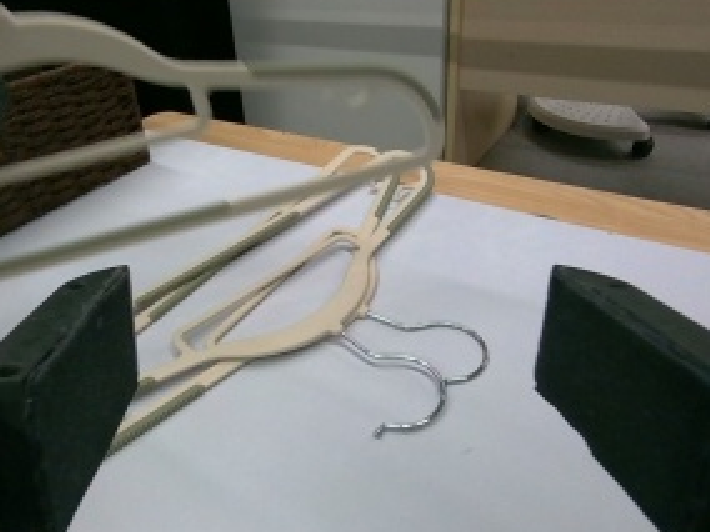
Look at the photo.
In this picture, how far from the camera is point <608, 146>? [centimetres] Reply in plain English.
The estimated depth of point <608, 146> from the camera is 188.7 centimetres.
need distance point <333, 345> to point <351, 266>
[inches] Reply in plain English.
Point <351, 266> lies at a distance from point <333, 345> of about 2.9 inches.
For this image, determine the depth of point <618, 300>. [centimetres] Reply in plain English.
Relative to the camera, point <618, 300> sits at a depth of 8.9 centimetres.
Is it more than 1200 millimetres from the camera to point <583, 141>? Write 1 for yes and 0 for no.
1
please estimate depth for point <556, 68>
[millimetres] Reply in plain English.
The estimated depth of point <556, 68> from the camera is 1389 millimetres.
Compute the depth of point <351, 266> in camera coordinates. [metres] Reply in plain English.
Measured from the camera, point <351, 266> is 0.383 metres away.
